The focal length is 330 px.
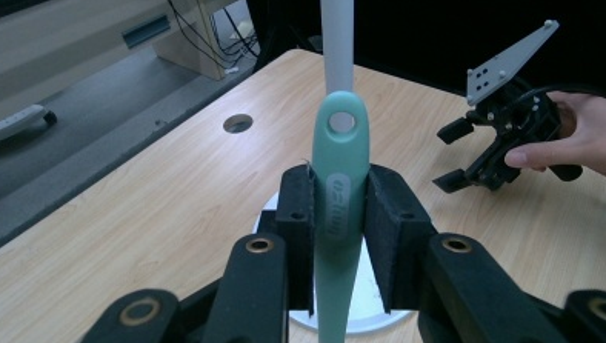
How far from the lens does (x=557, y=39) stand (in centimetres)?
109.0

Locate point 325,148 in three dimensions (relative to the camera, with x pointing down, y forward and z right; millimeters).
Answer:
(-6, 93, 6)

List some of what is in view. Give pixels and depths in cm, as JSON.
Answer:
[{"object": "mint-green handle", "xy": [340, 191], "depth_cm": 9.7}]

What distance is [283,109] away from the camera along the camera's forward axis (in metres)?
0.569

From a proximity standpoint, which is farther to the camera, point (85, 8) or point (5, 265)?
point (85, 8)

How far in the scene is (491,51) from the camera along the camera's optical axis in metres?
1.229

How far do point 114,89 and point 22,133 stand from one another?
461mm

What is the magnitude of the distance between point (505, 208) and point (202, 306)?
0.417m

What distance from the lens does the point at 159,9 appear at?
138.0 centimetres

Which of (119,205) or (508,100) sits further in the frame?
(119,205)

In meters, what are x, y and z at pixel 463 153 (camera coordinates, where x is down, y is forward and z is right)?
(-0.025, 0.460, 0.223)

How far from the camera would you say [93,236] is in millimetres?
416

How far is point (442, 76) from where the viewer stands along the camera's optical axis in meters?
1.408

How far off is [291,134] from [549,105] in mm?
327

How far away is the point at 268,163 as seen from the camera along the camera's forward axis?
1.575 feet

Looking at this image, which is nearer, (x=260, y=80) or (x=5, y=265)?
(x=5, y=265)

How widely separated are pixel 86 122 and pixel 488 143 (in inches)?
68.07

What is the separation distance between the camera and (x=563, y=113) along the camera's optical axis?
34.3cm
